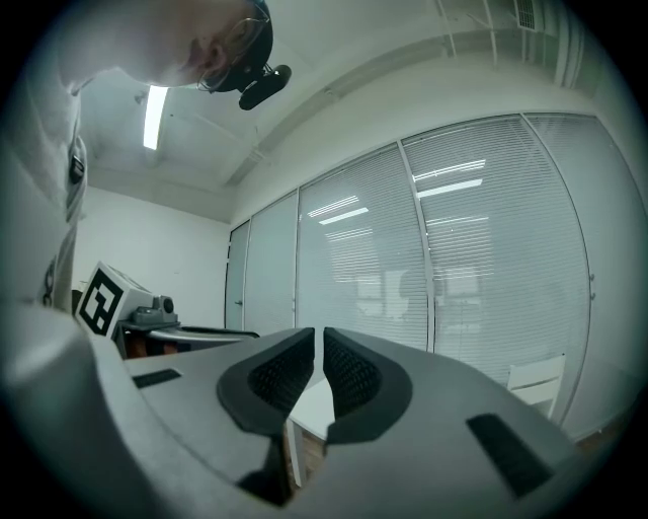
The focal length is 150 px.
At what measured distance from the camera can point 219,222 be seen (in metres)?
2.73

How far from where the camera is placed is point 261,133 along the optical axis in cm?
179.3

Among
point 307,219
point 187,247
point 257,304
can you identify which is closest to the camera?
point 307,219

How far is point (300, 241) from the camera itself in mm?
1462

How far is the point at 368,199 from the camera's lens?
108.9 cm

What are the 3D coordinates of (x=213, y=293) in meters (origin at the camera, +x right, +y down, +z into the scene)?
(-2.085, 0.694, 2.454)

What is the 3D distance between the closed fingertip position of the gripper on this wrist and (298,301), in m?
1.32

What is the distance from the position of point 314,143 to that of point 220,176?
2338 millimetres

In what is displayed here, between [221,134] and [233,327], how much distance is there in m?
3.19

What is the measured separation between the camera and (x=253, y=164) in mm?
2614

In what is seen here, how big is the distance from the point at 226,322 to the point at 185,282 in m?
1.04

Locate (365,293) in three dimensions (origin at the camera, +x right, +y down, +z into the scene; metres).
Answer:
(0.272, 0.250, 0.997)

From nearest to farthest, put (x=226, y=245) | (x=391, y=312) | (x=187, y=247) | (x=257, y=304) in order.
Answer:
1. (x=391, y=312)
2. (x=257, y=304)
3. (x=187, y=247)
4. (x=226, y=245)

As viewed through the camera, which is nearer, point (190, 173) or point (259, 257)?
point (259, 257)

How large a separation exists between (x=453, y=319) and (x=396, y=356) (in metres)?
0.93

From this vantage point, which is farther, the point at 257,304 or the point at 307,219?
the point at 257,304

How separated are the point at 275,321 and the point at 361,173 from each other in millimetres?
1635

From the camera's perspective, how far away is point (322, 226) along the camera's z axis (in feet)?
4.34

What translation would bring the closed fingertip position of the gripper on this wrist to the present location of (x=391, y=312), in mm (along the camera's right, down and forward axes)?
(419, 295, 764)

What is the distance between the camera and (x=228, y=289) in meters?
2.56

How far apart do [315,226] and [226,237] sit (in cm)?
241.8

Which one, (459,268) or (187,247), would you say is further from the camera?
(187,247)

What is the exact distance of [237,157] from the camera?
7.322 feet

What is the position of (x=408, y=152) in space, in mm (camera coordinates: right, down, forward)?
(618, -765, 917)

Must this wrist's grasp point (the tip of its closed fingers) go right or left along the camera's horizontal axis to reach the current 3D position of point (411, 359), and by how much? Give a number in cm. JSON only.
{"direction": "right", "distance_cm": 4.8}

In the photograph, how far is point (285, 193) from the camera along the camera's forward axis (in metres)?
1.74

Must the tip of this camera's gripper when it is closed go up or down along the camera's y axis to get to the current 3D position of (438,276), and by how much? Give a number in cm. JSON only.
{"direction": "down", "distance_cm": 5.8}
